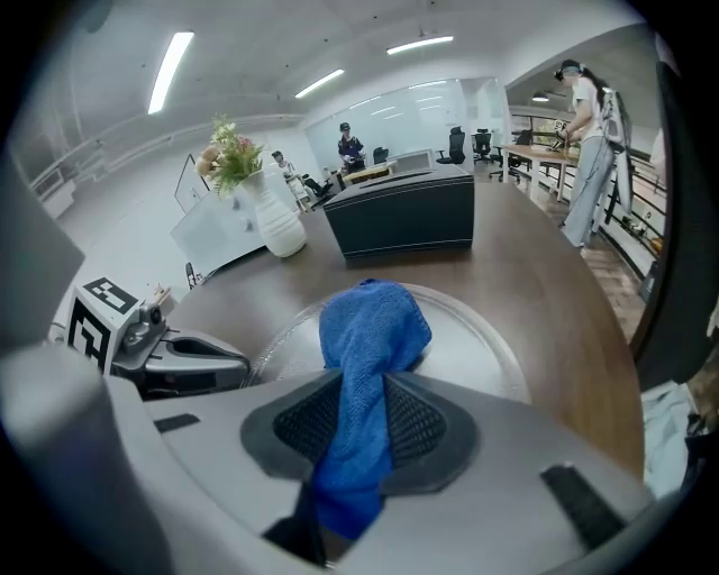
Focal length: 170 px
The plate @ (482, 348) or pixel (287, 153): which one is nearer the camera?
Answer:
the plate @ (482, 348)
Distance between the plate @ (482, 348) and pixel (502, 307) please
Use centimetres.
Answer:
5.7 centimeters
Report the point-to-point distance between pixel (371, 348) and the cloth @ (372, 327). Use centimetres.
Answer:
1.4 centimeters
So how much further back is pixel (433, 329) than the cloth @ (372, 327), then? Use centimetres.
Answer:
3.0 centimeters
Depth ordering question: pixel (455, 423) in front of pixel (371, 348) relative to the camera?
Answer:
yes
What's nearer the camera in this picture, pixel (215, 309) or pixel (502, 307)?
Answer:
pixel (502, 307)
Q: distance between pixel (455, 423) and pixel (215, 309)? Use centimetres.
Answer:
49.5 centimeters
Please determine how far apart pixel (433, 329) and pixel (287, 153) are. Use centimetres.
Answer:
568.7 centimeters
